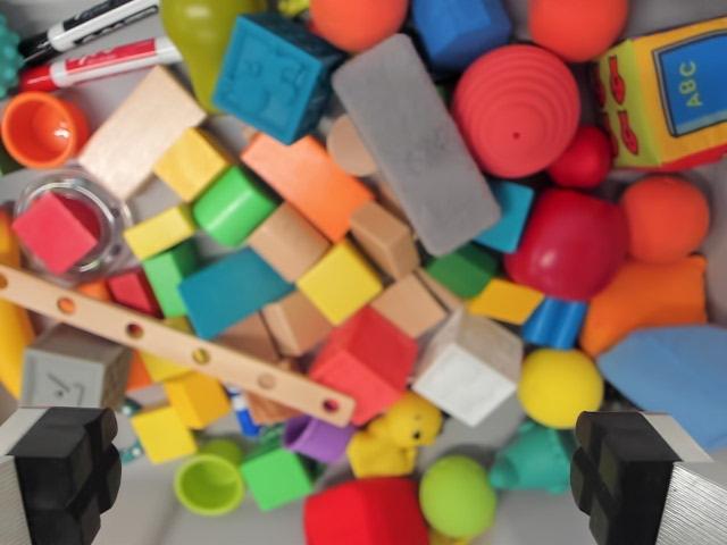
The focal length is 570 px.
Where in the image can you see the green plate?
I don't see a green plate.
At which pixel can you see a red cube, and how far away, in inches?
(366, 361), 15.9 inches
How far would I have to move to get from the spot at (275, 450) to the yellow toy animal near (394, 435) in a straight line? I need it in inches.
approx 3.8 inches
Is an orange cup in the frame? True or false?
True
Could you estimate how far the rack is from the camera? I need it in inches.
The camera can't see the rack from here.
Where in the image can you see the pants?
I'd need a view that shows the pants, and this one doesn't.
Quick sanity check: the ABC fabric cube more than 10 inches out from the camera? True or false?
True
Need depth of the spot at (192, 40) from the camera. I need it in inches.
14.2 inches from the camera.
